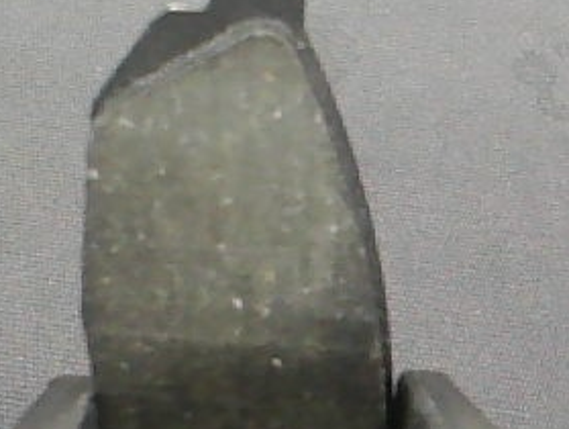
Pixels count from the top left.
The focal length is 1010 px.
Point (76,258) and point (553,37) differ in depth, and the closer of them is point (76,258).
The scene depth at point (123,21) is 19.3 inches.
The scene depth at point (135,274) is 4.5 inches.
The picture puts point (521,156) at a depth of 17.2 inches.
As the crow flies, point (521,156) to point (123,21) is 7.9 inches.
